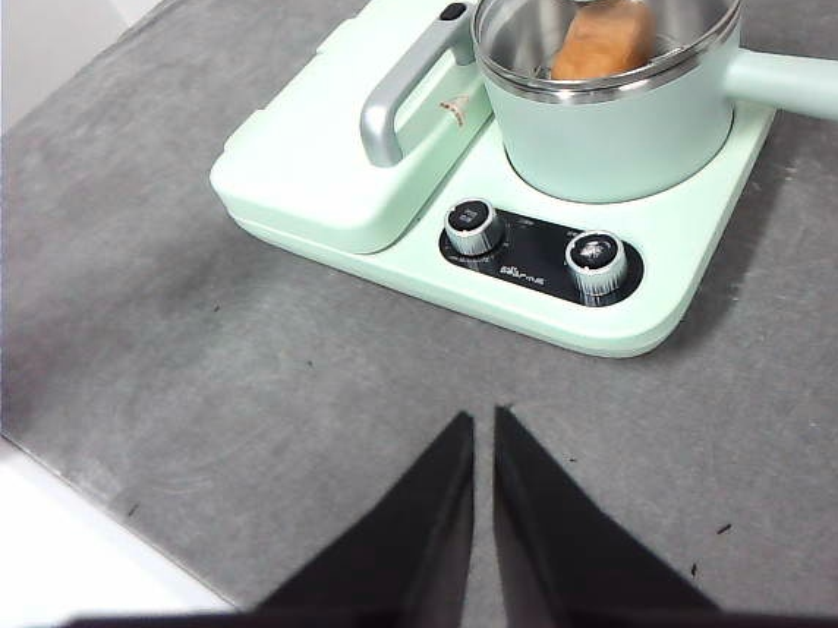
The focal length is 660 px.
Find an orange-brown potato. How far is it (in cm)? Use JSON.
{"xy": [610, 35], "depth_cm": 37.8}
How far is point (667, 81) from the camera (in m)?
0.347
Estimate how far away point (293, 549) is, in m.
0.385
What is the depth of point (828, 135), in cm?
46.8
